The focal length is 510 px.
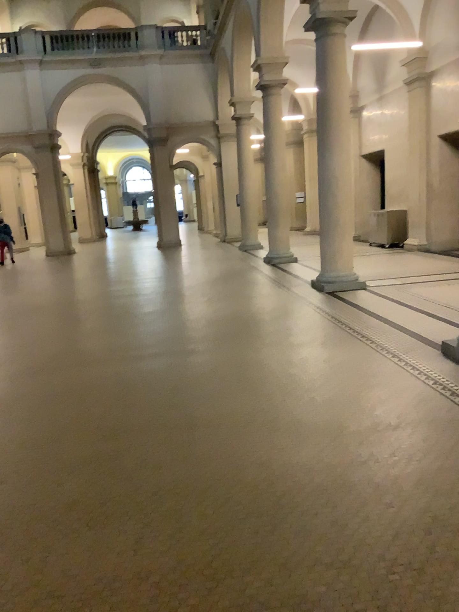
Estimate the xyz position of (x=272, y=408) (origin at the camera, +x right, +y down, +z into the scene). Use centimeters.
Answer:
(33, 83, 384)

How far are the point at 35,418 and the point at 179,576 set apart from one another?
7.23 feet

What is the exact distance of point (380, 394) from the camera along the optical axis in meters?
3.94

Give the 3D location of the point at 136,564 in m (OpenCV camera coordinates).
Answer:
(-0.41, 1.18, 2.26)

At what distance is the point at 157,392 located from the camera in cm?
434

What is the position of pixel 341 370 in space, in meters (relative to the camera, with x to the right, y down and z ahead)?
(1.01, 0.63, 4.52)

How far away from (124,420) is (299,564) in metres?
1.95

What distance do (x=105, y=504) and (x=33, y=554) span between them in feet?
1.49

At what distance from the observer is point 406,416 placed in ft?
11.6

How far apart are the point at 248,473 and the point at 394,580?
1058 millimetres

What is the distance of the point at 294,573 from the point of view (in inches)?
84.4

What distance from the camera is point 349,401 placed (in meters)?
3.86

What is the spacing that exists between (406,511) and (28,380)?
143 inches

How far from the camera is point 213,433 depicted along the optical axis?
3.51 meters

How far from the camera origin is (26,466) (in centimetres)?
321

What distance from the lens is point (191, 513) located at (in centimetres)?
260

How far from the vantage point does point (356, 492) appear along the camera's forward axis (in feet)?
8.86
